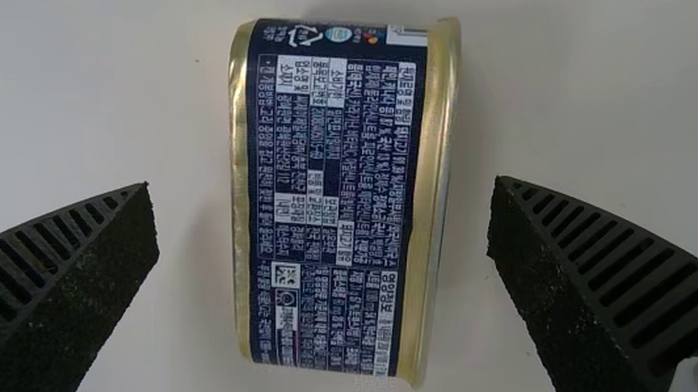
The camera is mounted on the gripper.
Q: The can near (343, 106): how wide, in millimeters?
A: About 51 millimeters, judging by the image.
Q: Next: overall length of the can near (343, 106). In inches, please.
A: My estimate is 3.5 inches.
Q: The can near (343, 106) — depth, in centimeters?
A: 11.5 centimeters from the camera.
